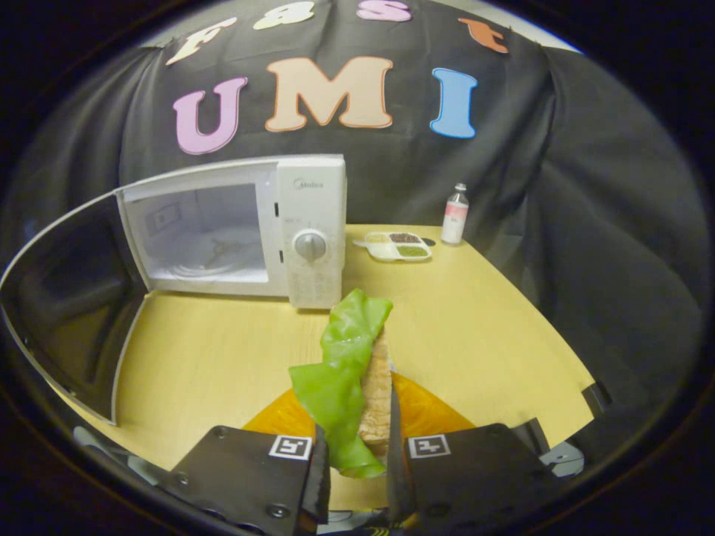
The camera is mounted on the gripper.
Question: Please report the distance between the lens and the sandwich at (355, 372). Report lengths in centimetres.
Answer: 10.2

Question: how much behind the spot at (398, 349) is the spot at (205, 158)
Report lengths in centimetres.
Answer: 23.0

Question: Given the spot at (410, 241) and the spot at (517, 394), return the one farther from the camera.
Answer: spot at (410, 241)

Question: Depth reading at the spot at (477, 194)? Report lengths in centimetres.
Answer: 69.3

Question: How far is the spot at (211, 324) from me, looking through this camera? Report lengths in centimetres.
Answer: 32.9

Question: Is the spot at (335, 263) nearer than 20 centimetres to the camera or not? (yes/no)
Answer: no

